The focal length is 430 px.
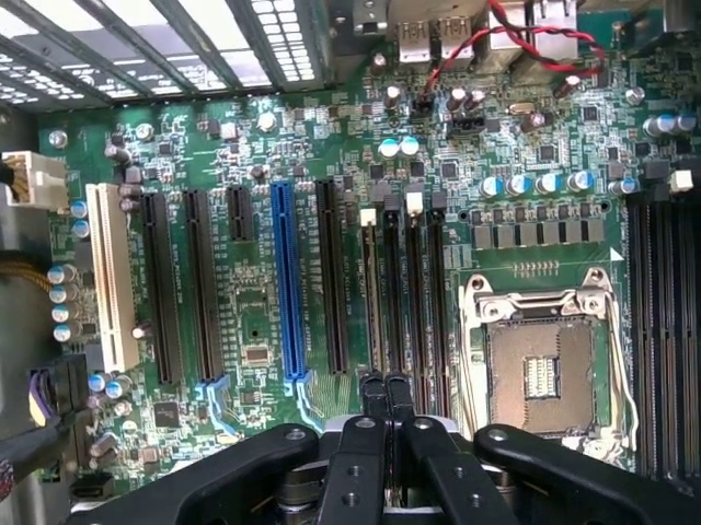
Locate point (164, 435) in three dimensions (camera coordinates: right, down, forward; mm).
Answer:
(-92, 84, 213)

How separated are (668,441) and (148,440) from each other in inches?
9.99

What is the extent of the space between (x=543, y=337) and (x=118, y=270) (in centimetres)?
20.1

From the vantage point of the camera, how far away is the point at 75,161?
0.205 meters

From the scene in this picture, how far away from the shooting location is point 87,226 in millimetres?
199

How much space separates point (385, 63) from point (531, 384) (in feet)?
0.538

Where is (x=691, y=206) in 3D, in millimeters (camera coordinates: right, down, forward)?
(158, -28, 197)

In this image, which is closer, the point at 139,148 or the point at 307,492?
the point at 307,492

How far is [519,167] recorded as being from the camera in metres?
0.202

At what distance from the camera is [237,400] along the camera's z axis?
0.211m

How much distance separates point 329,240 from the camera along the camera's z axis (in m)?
0.196

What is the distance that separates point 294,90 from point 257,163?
0.125 ft

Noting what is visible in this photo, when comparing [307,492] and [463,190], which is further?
[463,190]

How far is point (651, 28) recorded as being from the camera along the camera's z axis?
0.181 m

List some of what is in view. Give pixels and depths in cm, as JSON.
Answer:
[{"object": "motherboard", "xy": [251, 328], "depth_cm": 20.9}]

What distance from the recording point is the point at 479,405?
20.7cm

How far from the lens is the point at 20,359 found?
194mm
